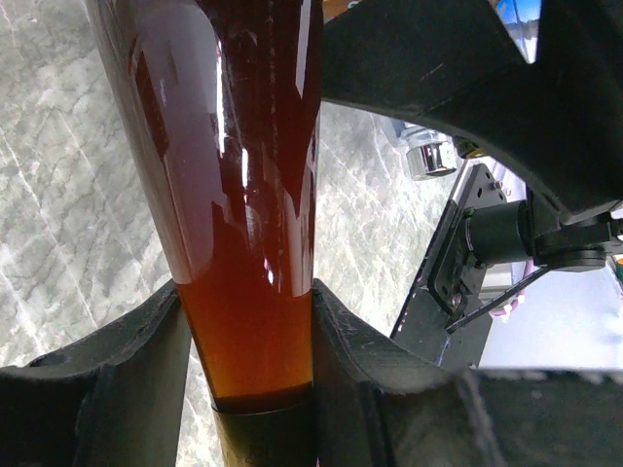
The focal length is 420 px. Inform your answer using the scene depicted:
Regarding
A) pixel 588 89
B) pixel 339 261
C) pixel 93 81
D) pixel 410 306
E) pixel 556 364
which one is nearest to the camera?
pixel 588 89

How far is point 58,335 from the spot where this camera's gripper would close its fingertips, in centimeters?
13.2

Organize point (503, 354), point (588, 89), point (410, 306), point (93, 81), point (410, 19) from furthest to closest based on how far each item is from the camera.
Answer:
point (503, 354)
point (410, 306)
point (93, 81)
point (410, 19)
point (588, 89)

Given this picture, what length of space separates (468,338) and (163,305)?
1.349 ft

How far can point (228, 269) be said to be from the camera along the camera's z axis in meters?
0.110

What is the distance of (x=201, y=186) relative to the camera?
0.106 meters

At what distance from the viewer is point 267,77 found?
0.335 ft

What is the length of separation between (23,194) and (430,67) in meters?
0.204

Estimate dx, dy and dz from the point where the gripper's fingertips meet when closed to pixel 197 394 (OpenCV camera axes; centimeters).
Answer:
(-5.0, 8.1, 10.5)

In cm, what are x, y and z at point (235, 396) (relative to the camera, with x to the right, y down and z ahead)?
(-2.2, 4.7, 12.0)

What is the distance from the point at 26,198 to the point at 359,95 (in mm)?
179

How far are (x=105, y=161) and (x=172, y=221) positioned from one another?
159 mm

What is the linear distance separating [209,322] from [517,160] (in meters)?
0.102

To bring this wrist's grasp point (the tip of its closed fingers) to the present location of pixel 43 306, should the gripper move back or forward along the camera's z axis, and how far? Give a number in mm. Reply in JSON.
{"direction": "forward", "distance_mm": 57}

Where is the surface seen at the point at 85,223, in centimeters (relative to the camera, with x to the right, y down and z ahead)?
(-12.8, -0.6, 22.5)

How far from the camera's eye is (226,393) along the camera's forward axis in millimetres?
121

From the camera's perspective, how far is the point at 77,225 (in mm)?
222

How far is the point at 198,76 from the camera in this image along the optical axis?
9.9cm

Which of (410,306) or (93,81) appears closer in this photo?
(93,81)

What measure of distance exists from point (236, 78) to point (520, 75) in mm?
88

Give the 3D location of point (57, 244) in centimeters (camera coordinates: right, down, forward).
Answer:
(-13.7, 0.6, 21.4)

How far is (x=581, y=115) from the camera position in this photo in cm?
12.0

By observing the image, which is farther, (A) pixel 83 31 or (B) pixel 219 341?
(A) pixel 83 31

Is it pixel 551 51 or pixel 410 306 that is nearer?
pixel 551 51

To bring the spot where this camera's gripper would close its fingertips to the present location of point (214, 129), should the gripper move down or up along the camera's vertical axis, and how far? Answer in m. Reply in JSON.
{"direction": "up", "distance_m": 0.044}

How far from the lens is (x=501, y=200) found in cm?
54.7

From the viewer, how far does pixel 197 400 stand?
0.826 feet
